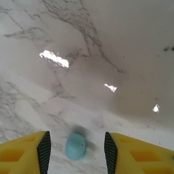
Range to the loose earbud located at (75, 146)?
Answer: 0.11 m.
